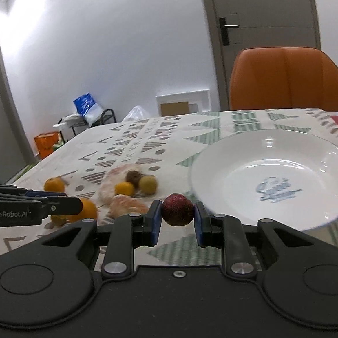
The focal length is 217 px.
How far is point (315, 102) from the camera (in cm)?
67.6
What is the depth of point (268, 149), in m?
0.306
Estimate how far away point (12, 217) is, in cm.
11.8
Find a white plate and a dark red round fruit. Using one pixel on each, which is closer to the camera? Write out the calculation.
White plate: pixel (274, 177), depth ≈ 26.8 cm
Dark red round fruit: pixel (178, 209), depth ≈ 12.6 cm
Comparison: 12.6 < 26.8
Closer to the camera: dark red round fruit
